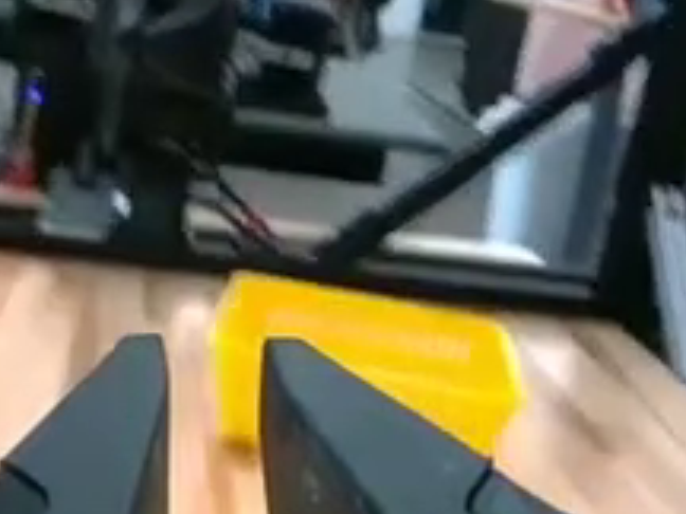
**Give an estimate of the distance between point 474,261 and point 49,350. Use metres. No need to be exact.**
Somewhere around 0.39 metres.

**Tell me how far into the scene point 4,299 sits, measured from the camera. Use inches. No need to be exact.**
I'd say 25 inches.

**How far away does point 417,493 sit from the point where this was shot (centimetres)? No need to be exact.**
I'd estimate 7 centimetres.

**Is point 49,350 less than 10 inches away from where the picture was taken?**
no

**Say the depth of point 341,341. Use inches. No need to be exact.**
24 inches from the camera.

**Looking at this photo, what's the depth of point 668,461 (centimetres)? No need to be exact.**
I'd estimate 62 centimetres.

